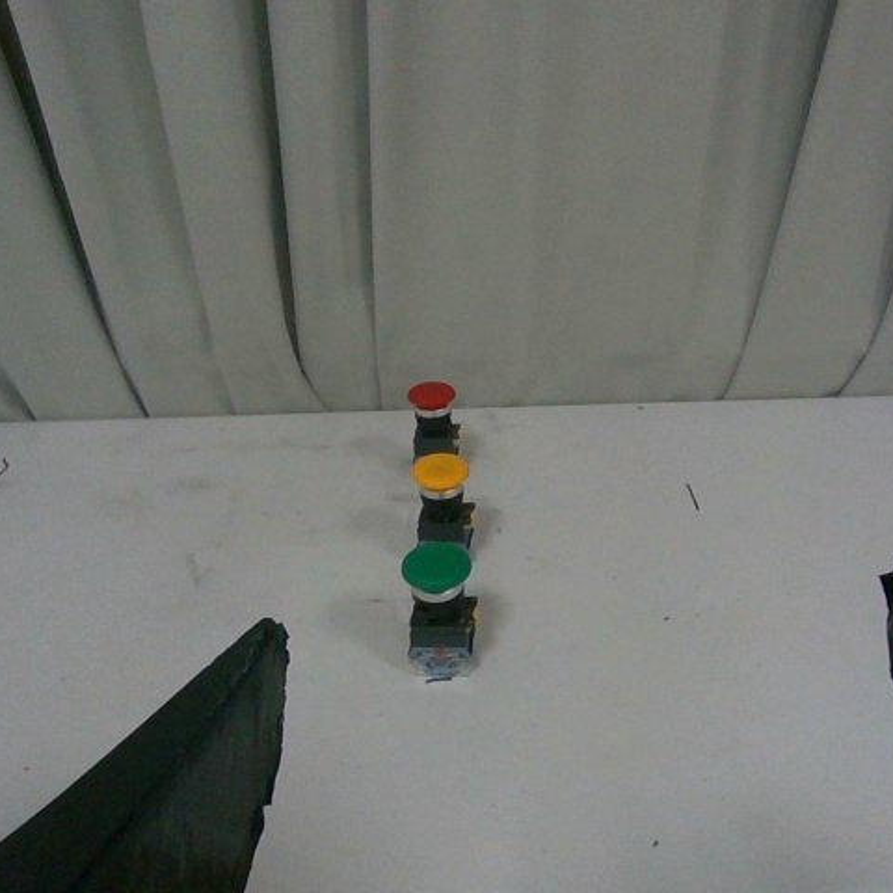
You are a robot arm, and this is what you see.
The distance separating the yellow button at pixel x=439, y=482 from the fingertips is 383 mm.
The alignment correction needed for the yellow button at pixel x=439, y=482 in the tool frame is 48 mm to the left and 186 mm down.
